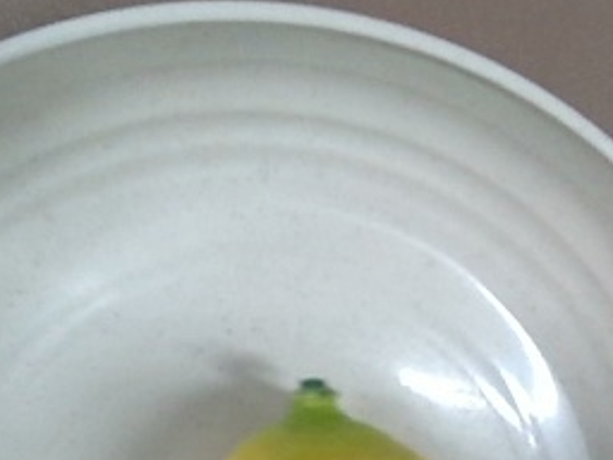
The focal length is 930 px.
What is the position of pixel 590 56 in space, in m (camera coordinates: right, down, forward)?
(0.055, -0.033, 0.182)

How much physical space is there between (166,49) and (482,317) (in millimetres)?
71

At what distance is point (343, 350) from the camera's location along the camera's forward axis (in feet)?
0.553

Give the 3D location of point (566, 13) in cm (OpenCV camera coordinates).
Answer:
(5.0, -4.1, 18.1)

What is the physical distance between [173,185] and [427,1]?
5.9 centimetres

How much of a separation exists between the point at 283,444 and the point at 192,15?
2.63 inches

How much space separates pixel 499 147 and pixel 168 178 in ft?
0.186

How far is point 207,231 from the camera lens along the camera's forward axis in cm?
16.6

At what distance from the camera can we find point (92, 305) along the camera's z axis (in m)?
0.164

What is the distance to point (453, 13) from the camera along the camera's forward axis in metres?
0.179

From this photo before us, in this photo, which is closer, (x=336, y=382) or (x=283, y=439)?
(x=283, y=439)

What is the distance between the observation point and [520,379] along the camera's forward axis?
171mm

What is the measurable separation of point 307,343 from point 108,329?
34mm

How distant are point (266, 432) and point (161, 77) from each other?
0.196 ft

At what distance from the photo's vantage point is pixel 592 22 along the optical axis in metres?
0.182

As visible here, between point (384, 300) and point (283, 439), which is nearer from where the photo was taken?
point (283, 439)

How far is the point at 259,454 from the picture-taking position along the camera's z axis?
147 mm

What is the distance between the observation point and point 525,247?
167mm

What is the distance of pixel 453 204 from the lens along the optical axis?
16.7 cm

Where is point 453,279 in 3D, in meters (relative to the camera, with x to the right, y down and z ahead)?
(0.027, 0.009, 0.169)
